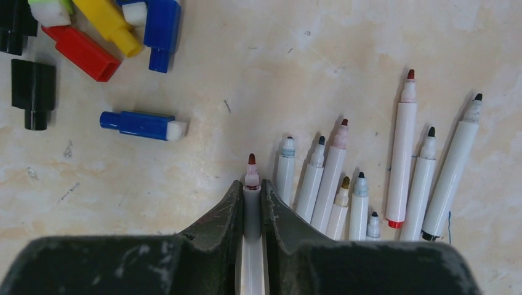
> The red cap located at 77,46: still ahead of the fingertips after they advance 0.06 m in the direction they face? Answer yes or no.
no
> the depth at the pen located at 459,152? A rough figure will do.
0.14 m
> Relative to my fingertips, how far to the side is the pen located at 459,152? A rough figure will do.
0.11 m right
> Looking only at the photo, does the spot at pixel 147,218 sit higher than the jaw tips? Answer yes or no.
no
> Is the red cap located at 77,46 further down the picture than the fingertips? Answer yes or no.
no
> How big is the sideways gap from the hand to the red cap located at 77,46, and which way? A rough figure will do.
0.08 m left
